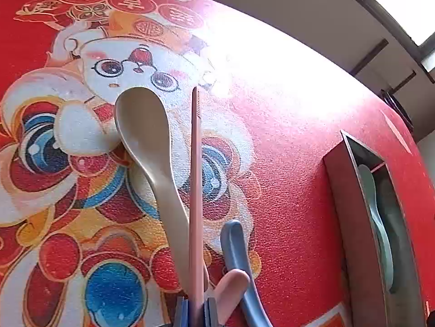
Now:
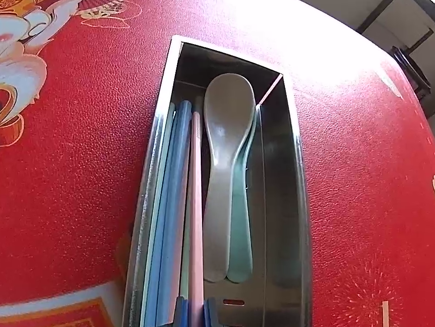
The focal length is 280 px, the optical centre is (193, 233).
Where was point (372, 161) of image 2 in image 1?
[409, 211]
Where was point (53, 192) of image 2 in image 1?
[301, 243]
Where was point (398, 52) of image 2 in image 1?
[386, 94]
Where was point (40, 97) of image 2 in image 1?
[258, 157]
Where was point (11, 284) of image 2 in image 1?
[294, 314]
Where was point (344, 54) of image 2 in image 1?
[378, 122]
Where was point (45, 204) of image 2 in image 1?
[299, 251]
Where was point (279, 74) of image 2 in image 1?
[382, 161]
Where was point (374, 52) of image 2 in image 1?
[388, 112]
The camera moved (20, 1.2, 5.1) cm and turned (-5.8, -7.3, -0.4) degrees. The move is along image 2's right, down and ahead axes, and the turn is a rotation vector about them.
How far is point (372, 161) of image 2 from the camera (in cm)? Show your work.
Same point in image 1: (409, 211)
Lens distortion: too large to triangulate
Depth ≈ 25.5 cm
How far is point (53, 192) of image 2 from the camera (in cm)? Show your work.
Same point in image 1: (301, 243)
Lens distortion: too large to triangulate
Depth ≈ 15.4 cm
